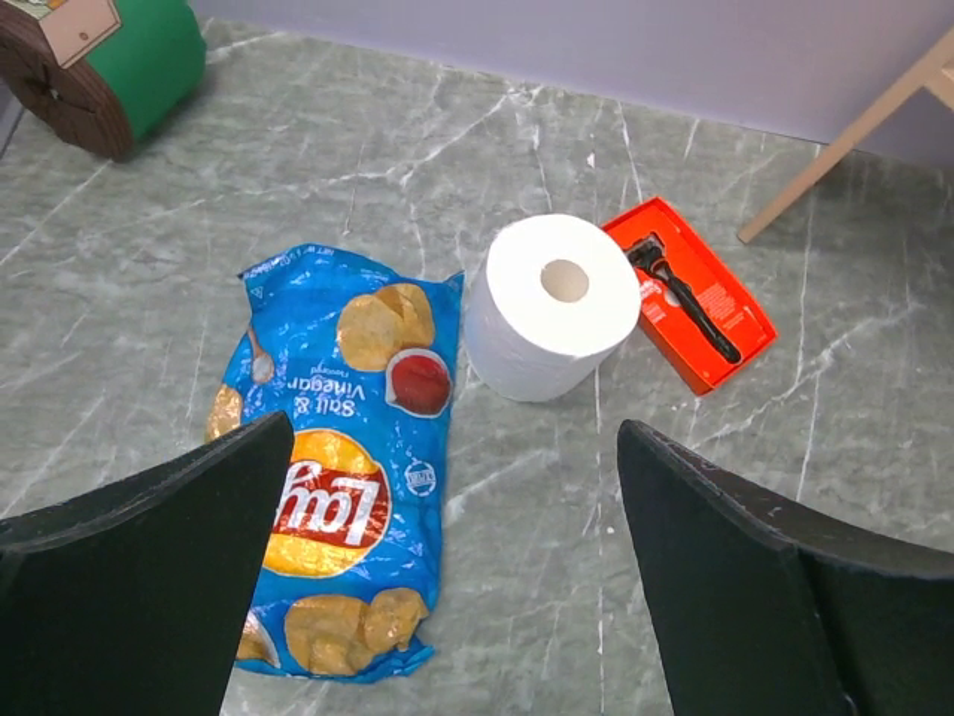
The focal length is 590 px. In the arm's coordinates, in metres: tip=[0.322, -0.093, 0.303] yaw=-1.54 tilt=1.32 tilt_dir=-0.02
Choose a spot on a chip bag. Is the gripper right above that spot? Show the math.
Chip bag: at (346, 349)
Spot straight below the gripper: (381, 549)
Gap right in the image ≈ -0.037 m
Gap up in the image ≈ 0.134 m
Image right, in the arm's axes = (cos(yaw), sin(yaw)) = (cos(-1.54), sin(-1.54)) = (0.031, -1.000)
Image up, in the arm's axes = (-sin(yaw), cos(yaw)) = (1.000, 0.031)
Move = gap right × image right + gap up × image up = -0.037 × (0.031, -1.000) + 0.134 × (1.000, 0.031) = (0.133, 0.041) m
Target = tip + move = (0.322, -0.093) + (0.133, 0.041) = (0.455, -0.052) m
Length of the move = √(0.133² + 0.041²) = 0.139 m
Lined up (within 0.02 m)? 0.139 ≥ 0.02, so no
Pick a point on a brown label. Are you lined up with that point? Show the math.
Brown label: at (75, 26)
Spot straight below the gripper: (381, 549)
Gap right in the image ≈ -0.243 m
Gap up in the image ≈ 0.326 m
Image right, in the arm's axes = (cos(yaw), sin(yaw)) = (cos(-1.54), sin(-1.54)) = (0.031, -1.000)
Image up, in the arm's axes = (-sin(yaw), cos(yaw)) = (1.000, 0.031)
Move = gap right × image right + gap up × image up = -0.243 × (0.031, -1.000) + 0.326 × (1.000, 0.031) = (0.318, 0.253) m
Target = tip + move = (0.322, -0.093) + (0.318, 0.253) = (0.640, 0.160) m
Length of the move = √(0.318² + 0.253²) = 0.406 m
Lined up (within 0.02 m)? 0.406 ≥ 0.02, so no
